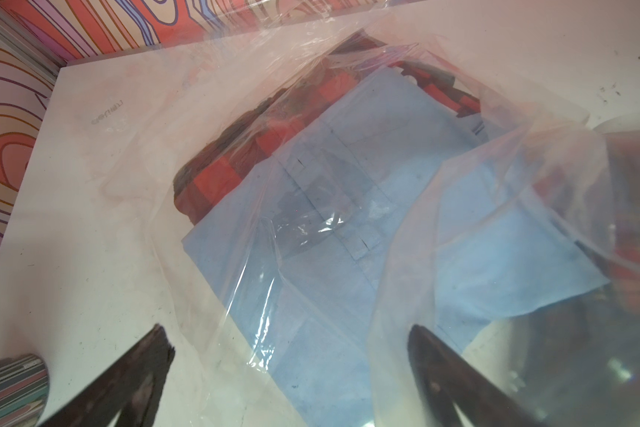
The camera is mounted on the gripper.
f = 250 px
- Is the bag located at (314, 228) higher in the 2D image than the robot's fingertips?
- Yes
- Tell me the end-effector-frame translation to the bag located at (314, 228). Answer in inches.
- Right 1.0 inches, down 1.3 inches and forward 4.9 inches
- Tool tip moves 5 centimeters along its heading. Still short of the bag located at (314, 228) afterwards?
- Yes
